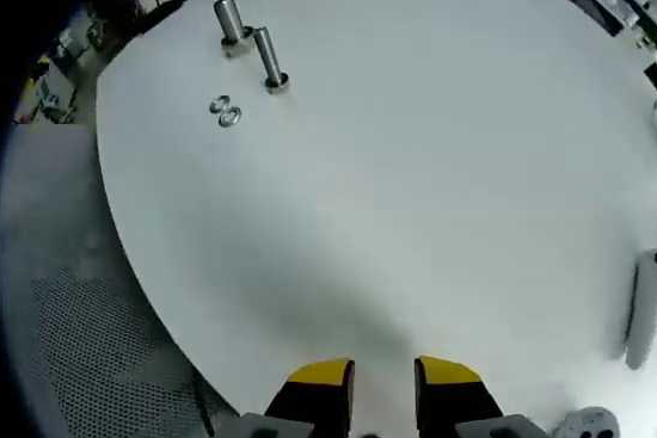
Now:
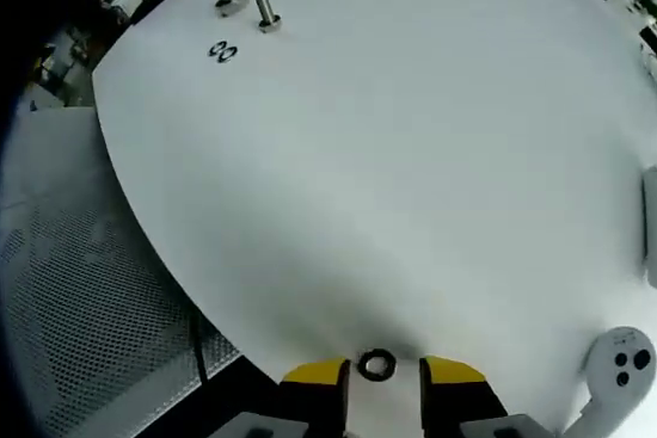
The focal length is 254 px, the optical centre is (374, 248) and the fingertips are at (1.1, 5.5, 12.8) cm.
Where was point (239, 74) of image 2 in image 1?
[240, 144]
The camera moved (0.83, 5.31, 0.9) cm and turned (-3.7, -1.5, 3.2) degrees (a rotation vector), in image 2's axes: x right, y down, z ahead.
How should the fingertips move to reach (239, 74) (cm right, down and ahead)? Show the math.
Match in image 1: (240, 144)
Lens distortion: too large to triangulate
Depth by eye: about 13.6 cm
Right of the camera: about -10.1 cm
Down from the camera: about -13.0 cm
From the fingertips = (right, down, depth) - fingertips = (-10.1, -13.0, 13.6) - (1.1, 5.5, 12.8) = (-11.2, -18.5, 0.8) cm
Between the fingers? no
